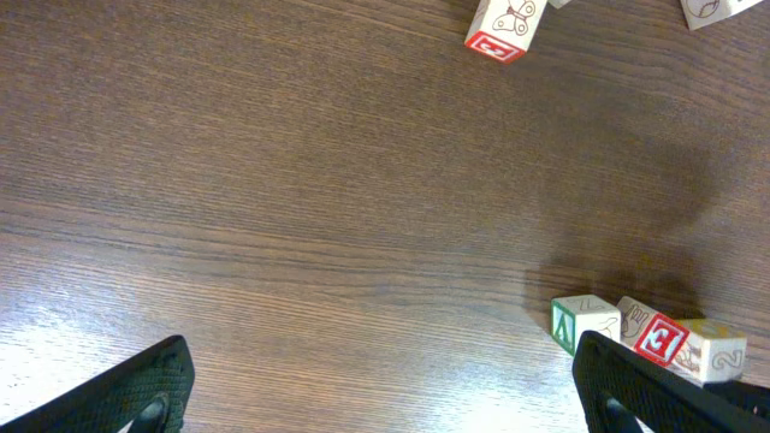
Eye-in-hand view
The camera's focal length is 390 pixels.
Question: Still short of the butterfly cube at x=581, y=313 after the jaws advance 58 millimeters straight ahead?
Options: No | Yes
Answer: Yes

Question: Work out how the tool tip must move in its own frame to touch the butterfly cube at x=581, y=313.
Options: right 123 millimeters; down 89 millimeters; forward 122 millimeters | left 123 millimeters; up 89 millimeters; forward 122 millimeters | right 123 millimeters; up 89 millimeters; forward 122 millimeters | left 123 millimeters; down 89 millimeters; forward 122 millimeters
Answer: right 123 millimeters; down 89 millimeters; forward 122 millimeters

